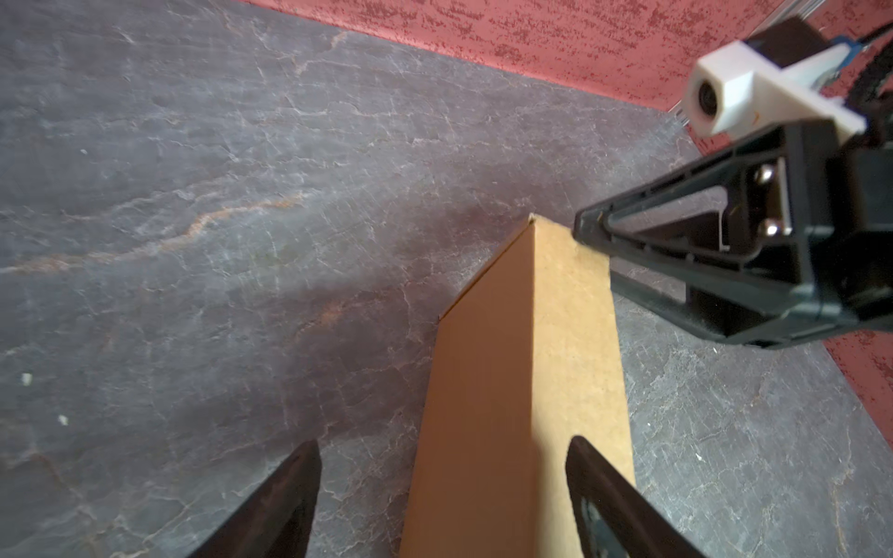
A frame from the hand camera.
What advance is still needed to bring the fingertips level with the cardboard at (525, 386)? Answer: Approximately 2.6 centimeters.
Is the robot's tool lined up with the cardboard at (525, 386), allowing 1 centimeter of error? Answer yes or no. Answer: No.
